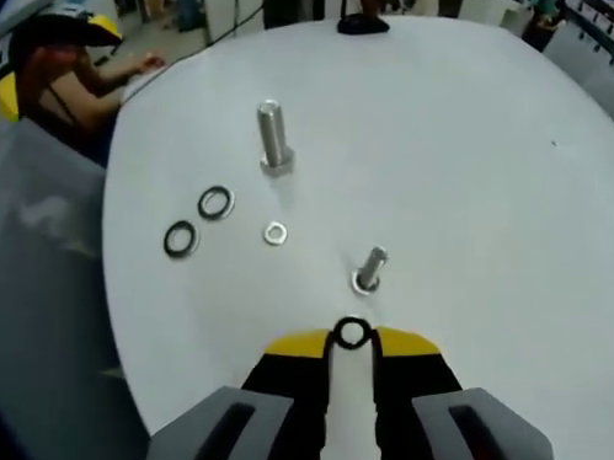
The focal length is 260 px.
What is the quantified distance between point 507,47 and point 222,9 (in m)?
2.058

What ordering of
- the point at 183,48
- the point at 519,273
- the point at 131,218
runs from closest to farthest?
1. the point at 519,273
2. the point at 131,218
3. the point at 183,48

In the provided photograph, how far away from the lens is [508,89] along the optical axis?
0.310 metres

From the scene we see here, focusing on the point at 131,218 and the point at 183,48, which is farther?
the point at 183,48

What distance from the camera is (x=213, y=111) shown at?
289mm

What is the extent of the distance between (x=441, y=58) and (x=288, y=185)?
0.384 m

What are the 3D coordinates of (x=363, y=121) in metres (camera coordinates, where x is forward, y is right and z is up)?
(0.264, 0.060, 0.120)

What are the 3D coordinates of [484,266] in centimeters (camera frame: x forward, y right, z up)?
(18.2, 14.7, -3.3)

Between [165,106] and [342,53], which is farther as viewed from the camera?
[342,53]

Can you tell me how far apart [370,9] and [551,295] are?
245.2 cm

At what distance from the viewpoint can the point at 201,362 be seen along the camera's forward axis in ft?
0.542

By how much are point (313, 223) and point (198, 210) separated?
0.342 ft

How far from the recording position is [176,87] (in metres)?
0.331

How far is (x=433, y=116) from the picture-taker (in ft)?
0.875

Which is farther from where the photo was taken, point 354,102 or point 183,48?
point 183,48

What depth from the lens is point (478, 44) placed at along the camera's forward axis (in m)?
0.405

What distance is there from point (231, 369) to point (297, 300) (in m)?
0.072

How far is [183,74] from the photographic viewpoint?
35.2cm

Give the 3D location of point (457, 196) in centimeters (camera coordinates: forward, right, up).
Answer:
(21.4, 14.0, 3.1)

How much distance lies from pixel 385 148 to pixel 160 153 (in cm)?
25.4

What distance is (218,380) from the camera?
6.26 inches

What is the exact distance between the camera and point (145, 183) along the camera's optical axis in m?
0.244

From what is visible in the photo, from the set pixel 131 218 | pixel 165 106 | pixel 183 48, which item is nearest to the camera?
pixel 131 218
